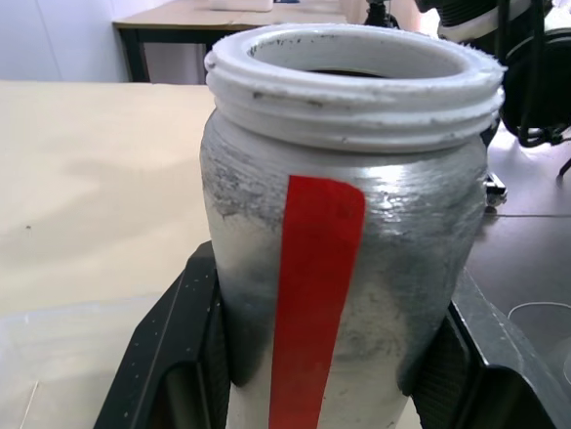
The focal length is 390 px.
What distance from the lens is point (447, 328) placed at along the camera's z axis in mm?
65

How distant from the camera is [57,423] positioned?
0.636 ft

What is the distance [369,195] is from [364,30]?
0.111ft

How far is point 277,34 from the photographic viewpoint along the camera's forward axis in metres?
0.07

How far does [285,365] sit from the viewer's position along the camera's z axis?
6.3 centimetres

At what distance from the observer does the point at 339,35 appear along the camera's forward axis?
0.07m

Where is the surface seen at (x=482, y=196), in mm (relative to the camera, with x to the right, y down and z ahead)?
(31, -3, 60)

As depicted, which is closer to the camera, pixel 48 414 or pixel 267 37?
pixel 267 37

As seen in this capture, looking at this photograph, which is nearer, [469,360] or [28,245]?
[469,360]

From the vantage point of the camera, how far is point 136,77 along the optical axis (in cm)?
106.4

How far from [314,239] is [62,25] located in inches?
39.95

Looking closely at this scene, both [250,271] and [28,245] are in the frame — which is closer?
[250,271]

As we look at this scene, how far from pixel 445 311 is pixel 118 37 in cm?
113.3

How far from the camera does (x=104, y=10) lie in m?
0.94

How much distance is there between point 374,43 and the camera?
68 mm

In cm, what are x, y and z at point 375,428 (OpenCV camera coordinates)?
(1.8, 4.3, 7.5)

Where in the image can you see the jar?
(342, 272)
